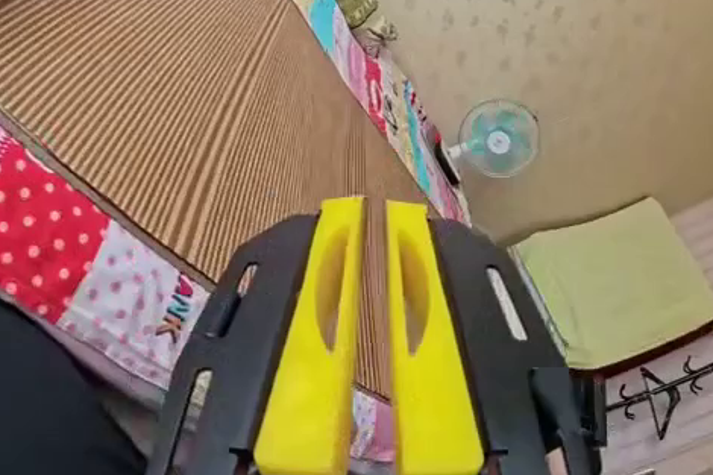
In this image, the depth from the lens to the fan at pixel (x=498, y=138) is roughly 2.03 meters.
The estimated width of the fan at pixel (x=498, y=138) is 0.39 meters.
